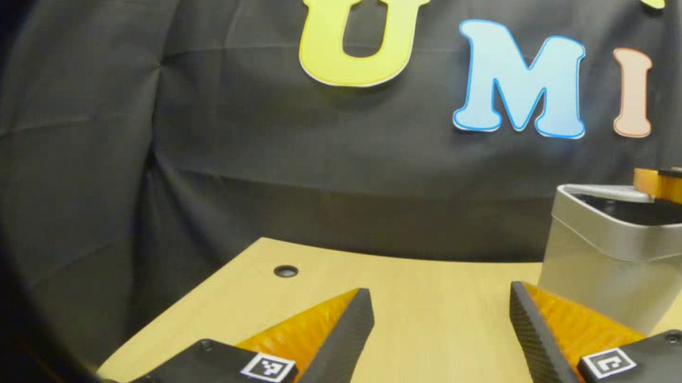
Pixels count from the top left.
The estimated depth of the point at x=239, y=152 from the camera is 82 centimeters.
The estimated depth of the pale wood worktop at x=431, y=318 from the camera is 52 centimeters.
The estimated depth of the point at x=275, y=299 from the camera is 60 centimeters.
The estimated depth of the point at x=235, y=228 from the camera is 89 centimeters.
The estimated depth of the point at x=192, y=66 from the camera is 79 centimeters.
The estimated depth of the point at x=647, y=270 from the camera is 20 centimeters.
